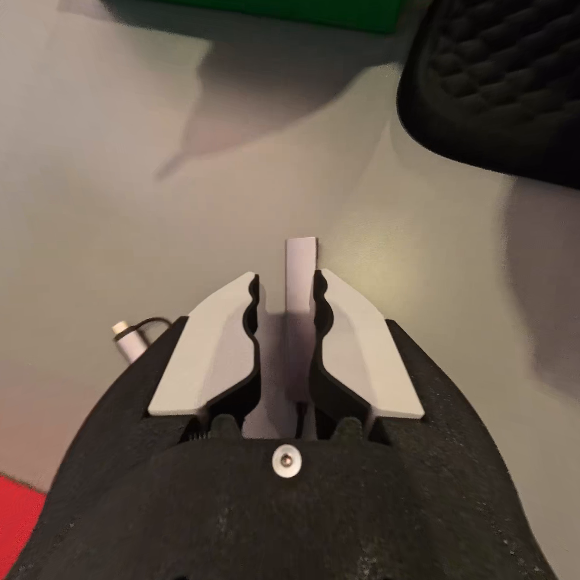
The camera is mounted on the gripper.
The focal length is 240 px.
1. What distance separates the spot at x=549, y=517 from the spot at x=517, y=147? Use inches.
~8.2 inches
2. Report the depth value at the spot at x=107, y=411. Use inches.
~2.4 inches
3. how far away is the spot at x=107, y=411 from the spot at x=169, y=53
Use inches.
~10.5 inches
4. Which is farther out, the spot at x=110, y=338 or the spot at x=517, y=147?
the spot at x=110, y=338
5. How far is the spot at x=549, y=517 from where the picture was taken? Use inches.
~5.3 inches
